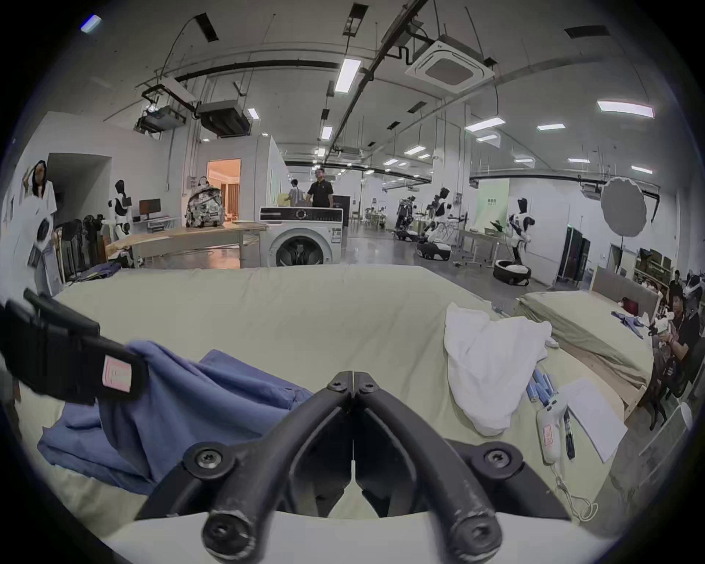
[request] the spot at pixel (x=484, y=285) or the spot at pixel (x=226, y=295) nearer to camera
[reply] The spot at pixel (x=226, y=295)
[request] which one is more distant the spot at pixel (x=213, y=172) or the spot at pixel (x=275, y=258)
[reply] The spot at pixel (x=213, y=172)
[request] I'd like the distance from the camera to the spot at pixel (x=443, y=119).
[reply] 16.3 feet
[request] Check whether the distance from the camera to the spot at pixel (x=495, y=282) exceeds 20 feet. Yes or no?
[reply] No
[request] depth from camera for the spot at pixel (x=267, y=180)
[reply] 18.2 feet
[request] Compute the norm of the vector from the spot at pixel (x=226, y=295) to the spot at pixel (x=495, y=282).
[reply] 12.6 feet
